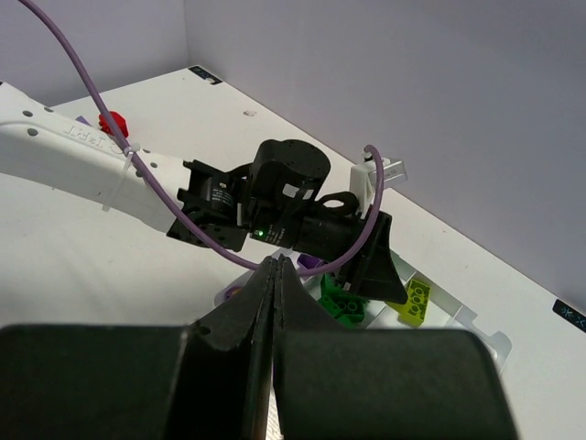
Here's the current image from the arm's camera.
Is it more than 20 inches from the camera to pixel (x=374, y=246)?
no

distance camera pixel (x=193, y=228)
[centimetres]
32.7 centimetres or so.

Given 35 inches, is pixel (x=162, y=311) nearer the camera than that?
yes

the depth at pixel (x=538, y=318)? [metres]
Roughly 0.563 metres from the viewpoint.

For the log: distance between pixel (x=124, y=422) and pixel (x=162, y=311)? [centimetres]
approx 49.8 centimetres

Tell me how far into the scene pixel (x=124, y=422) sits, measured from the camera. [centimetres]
It's 2.9 centimetres away.

